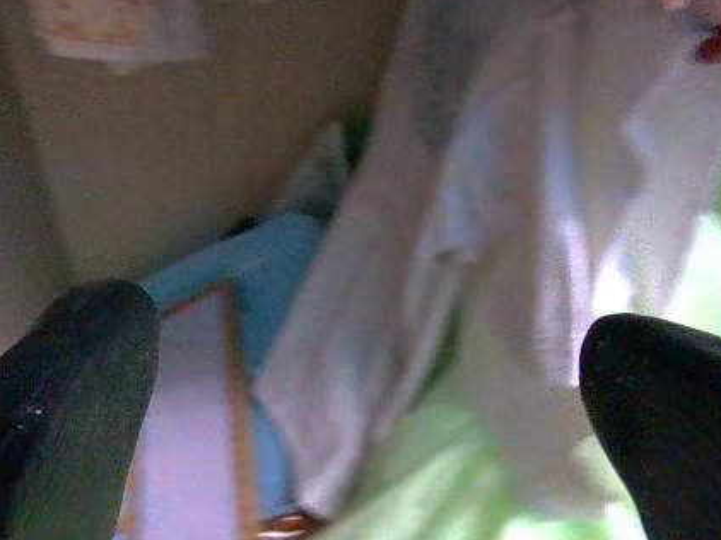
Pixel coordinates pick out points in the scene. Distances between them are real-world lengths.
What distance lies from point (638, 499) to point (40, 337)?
0.253 ft

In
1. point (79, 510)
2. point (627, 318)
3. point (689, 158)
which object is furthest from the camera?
point (689, 158)

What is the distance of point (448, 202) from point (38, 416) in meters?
0.26

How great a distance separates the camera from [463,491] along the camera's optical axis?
1.052ft

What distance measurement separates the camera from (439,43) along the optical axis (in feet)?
1.32

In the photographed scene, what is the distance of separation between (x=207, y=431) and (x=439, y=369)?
198 mm

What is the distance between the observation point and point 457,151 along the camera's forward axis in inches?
11.40

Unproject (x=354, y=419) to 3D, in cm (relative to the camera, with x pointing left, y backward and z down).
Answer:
(0.4, -44.2, 9.5)

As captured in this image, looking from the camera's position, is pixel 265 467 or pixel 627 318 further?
pixel 265 467

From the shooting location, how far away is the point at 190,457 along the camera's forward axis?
47.9 cm

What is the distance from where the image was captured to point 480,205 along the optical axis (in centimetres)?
29.5

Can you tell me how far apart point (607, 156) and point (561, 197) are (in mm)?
22

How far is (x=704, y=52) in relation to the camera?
0.18 meters

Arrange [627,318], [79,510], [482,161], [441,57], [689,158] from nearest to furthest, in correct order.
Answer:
[79,510] < [627,318] < [689,158] < [482,161] < [441,57]

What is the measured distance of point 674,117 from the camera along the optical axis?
209 mm

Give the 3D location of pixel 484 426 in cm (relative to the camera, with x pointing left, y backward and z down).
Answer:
(-5.7, -32.1, 7.2)

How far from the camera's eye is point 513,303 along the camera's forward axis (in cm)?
28.2

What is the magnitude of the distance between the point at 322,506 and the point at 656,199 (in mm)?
289

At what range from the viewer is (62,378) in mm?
69

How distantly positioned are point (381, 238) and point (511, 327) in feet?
0.59

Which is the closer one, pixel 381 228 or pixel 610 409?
pixel 610 409

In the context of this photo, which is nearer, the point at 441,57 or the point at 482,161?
the point at 482,161

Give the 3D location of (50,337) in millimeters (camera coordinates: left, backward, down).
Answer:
(35, -77, 8)
